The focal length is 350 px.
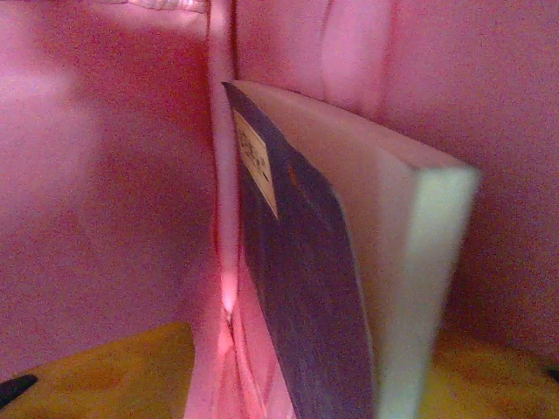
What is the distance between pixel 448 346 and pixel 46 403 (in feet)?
0.253

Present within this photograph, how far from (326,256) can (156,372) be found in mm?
44

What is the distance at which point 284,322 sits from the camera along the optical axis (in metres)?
0.120

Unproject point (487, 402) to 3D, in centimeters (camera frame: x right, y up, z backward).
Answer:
(3.4, -3.1, -5.5)

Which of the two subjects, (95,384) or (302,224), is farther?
(302,224)

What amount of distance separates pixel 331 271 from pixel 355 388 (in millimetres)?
27

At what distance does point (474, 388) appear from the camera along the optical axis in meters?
0.058

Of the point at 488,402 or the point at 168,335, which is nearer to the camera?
the point at 488,402

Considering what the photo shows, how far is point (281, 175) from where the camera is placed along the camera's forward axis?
9.5 cm

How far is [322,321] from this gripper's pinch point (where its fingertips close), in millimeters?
13

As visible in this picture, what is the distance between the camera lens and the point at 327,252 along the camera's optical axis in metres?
0.079

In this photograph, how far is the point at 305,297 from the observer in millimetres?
96

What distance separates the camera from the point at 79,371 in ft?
0.225

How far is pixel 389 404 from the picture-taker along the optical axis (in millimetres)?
71

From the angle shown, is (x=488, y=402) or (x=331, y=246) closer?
(x=488, y=402)

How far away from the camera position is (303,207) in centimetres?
8.6

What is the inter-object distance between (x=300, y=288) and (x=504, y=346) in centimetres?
5.0

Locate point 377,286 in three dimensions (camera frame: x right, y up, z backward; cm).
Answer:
(2.0, -1.5, -7.0)

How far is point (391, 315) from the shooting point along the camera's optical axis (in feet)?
0.220

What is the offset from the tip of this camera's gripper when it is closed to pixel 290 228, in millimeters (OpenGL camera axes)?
(1, 30, -3)

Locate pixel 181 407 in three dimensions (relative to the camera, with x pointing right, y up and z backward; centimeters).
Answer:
(-2.4, -4.8, -8.5)

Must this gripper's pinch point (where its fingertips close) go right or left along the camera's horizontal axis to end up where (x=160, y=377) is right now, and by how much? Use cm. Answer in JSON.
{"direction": "left", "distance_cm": 2.7}
